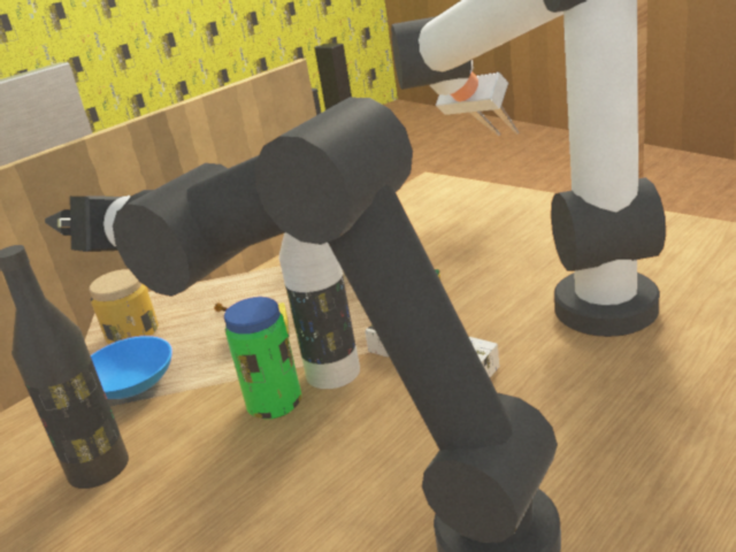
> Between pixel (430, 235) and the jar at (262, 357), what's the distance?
21.8 inches
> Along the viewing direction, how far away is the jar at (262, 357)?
36.1 inches
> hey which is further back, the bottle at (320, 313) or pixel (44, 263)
pixel (44, 263)
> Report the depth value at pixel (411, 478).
32.9 inches
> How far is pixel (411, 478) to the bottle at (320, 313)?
9.4 inches
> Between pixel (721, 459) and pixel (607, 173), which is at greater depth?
pixel (607, 173)
